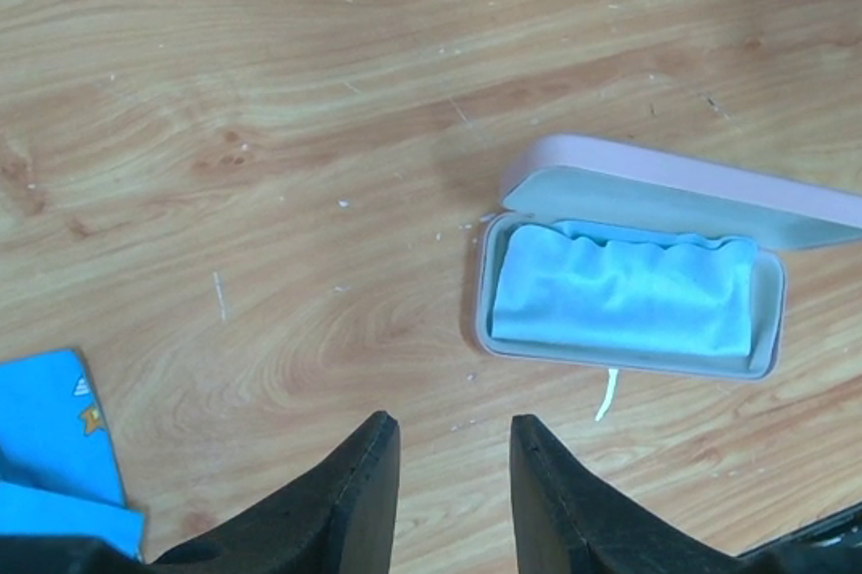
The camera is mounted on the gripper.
Please estimate how far the light-blue cloth located at (645, 297) lies from the lid located at (587, 179). [inches] Leave out the unit.
Answer:
3.8
Would you mind estimating how wide the light-blue cloth located at (645, 297) is, in inches? Leave out the unit.
Answer:
2.1
Give me the depth of the lid. [inches] Leave out the unit.
Answer:
10.8
